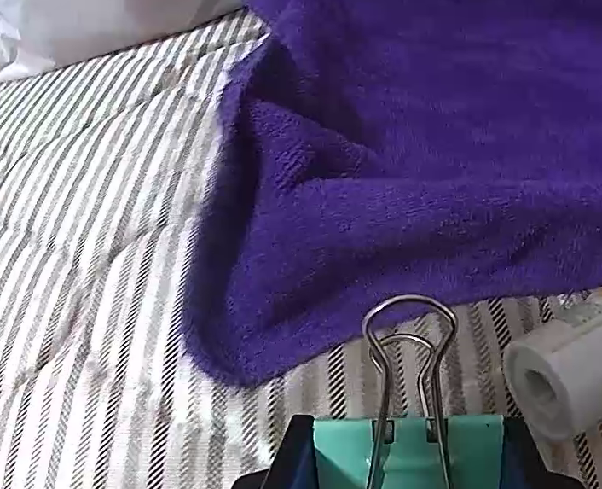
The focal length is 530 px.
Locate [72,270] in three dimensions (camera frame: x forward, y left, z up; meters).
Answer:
(0.176, 0.083, -0.007)

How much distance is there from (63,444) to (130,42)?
250mm

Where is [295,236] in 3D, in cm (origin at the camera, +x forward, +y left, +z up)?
(12.9, 0.1, 0.2)

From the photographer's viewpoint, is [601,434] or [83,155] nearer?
[601,434]

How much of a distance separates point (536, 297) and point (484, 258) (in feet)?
0.086

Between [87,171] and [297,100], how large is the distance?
0.115 metres

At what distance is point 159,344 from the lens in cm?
15.0

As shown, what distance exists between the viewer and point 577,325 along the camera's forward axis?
0.108m

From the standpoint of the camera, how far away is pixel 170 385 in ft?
0.458

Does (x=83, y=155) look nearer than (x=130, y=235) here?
No

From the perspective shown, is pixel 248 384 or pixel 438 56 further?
pixel 438 56

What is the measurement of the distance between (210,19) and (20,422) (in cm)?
26.6

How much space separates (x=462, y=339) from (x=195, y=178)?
11.9 centimetres

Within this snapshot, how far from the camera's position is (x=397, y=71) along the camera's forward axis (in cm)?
23.6

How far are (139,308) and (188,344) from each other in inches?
1.46

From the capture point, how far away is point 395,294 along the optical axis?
13.9cm

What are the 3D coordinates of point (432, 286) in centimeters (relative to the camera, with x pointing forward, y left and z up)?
(14.0, -3.6, -1.1)

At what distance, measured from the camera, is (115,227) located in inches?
7.41

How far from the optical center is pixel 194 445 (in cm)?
12.6

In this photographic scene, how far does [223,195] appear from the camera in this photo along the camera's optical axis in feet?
0.428

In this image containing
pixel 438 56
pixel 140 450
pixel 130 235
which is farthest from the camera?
pixel 438 56

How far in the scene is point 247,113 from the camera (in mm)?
130

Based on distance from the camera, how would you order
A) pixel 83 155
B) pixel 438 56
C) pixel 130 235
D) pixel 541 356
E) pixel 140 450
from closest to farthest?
pixel 541 356 → pixel 140 450 → pixel 130 235 → pixel 83 155 → pixel 438 56
